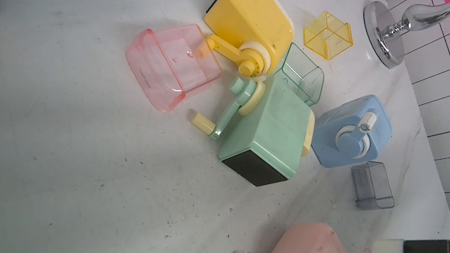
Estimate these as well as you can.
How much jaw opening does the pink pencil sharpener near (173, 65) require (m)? roughly 0.063 metres
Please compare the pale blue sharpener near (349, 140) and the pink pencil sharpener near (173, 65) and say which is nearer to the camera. the pink pencil sharpener
